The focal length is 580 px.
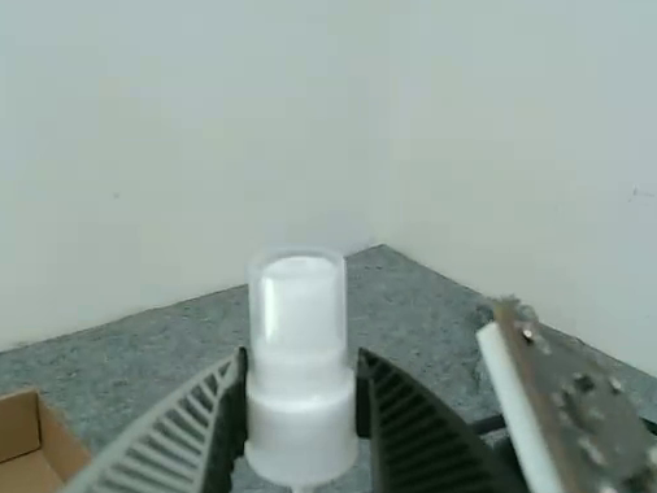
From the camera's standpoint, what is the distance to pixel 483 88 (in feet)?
2.199

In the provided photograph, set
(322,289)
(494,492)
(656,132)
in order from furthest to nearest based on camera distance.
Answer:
(656,132), (322,289), (494,492)

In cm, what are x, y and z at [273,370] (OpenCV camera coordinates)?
(-1.1, 2.5, 11.6)

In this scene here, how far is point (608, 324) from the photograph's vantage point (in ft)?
2.126

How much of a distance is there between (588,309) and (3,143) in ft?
1.977

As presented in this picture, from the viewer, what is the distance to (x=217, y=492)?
0.302 ft

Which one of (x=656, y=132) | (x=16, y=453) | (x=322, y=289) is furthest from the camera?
(x=656, y=132)

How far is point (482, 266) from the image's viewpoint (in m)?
0.733

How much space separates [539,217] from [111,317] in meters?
0.477

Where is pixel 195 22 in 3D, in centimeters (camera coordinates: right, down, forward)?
(-11.7, -19.7, 52.4)

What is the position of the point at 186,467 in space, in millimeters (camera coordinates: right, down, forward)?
(-22, 34, 89)

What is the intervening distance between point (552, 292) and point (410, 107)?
0.283m

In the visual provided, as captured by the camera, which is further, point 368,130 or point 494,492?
point 368,130

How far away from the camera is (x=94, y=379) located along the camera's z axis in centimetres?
47.6

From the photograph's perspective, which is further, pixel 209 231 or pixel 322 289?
pixel 209 231

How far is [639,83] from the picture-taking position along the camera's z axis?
56.6cm

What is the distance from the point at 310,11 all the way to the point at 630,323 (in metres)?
0.470

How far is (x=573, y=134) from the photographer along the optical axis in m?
0.621

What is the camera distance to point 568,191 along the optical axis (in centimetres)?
63.9

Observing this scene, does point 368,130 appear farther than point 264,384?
Yes

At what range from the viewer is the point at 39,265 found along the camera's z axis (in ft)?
1.738

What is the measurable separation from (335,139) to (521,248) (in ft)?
0.833
